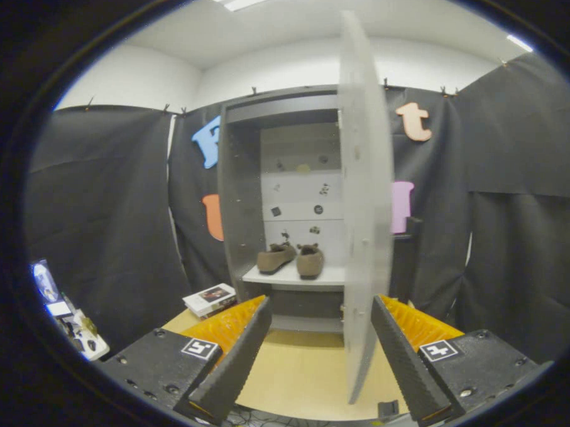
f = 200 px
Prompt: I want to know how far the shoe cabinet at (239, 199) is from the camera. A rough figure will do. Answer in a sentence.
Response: The distance from the camera to the shoe cabinet at (239, 199) is 0.70 meters.

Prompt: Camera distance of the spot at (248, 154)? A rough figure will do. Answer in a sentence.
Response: Looking through the camera, the spot at (248, 154) is about 0.76 meters away.

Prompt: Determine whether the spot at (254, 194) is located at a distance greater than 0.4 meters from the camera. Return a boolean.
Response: true

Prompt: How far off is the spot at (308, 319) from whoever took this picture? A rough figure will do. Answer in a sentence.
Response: The spot at (308, 319) appears at a camera distance of 0.67 meters.

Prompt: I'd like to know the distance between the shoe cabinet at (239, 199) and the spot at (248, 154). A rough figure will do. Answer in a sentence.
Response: The shoe cabinet at (239, 199) and the spot at (248, 154) sit about 0.21 meters from each other.

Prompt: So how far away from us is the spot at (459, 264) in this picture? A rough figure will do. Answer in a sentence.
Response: The range from the camera to the spot at (459, 264) is 0.81 meters.

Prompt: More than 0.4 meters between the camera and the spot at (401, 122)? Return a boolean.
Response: true

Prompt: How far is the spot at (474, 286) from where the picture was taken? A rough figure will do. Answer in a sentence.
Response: The distance from the camera to the spot at (474, 286) is 0.72 meters.

